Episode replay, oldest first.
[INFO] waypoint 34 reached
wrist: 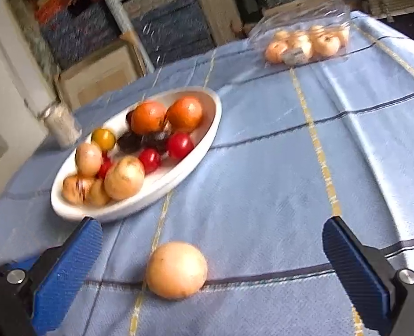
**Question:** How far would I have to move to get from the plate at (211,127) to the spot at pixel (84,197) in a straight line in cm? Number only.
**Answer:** 17.7

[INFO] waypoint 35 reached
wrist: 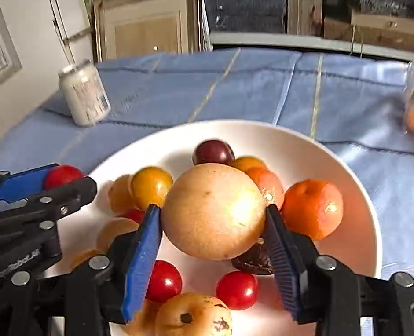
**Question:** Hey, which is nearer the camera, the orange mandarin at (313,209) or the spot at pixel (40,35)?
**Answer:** orange mandarin at (313,209)

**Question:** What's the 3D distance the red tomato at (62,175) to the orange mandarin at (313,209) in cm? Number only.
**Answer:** 17.4

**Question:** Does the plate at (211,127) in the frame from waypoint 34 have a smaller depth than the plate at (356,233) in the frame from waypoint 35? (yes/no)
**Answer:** no

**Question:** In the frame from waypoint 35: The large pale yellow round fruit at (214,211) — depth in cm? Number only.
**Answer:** 10.9

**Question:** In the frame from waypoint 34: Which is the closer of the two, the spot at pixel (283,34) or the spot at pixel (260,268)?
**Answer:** spot at pixel (260,268)

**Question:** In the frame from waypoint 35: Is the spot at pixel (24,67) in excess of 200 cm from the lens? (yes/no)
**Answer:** no

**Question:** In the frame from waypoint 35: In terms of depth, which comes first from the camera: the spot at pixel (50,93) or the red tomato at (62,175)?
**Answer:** red tomato at (62,175)

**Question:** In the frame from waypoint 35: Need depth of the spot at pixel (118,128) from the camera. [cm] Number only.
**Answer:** 36.8

